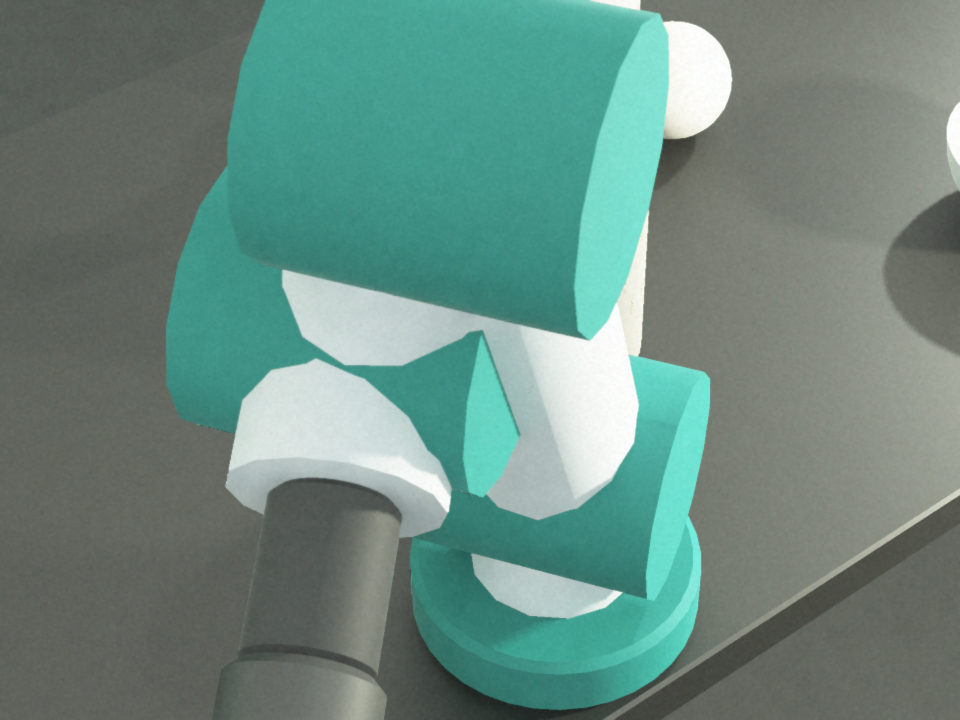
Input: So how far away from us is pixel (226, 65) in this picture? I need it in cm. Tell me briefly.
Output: The camera is 133.4cm from pixel (226, 65).
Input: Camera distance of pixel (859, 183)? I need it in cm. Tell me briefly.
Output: 124.7cm, roughly.
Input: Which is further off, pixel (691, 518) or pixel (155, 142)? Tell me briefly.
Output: Pixel (155, 142) is deeper.
